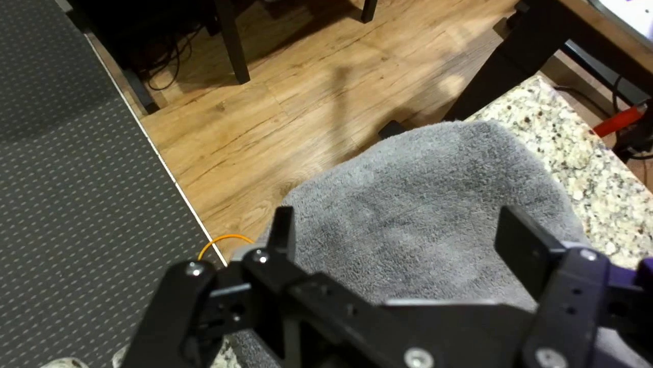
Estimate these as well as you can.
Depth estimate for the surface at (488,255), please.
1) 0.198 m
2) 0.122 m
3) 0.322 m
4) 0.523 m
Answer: 3
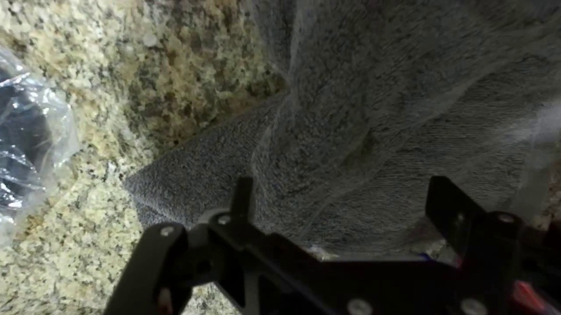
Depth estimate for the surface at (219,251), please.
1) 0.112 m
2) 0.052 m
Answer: 1
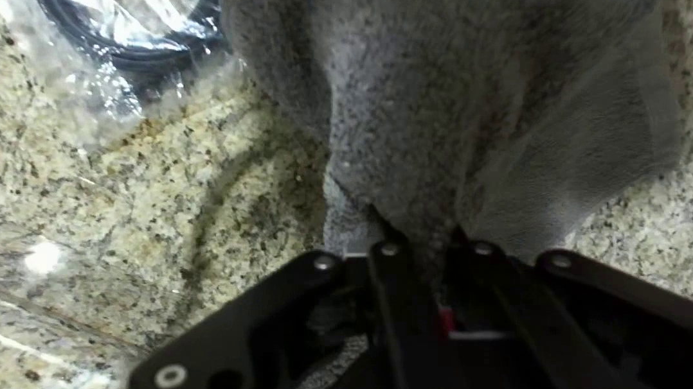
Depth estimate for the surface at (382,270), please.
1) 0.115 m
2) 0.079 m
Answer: 1
